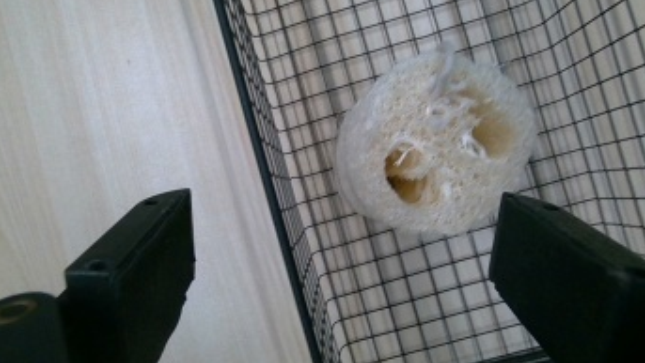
### Verify: width of the loofah > 0.04 m? Reply YES or NO.
YES.

### The basket near (281, 230) and the loofah near (435, 145): distance? In metres, please.
0.058 m.

### How far into the scene is the loofah, counting from the camera? In metres, please.
0.134 m.

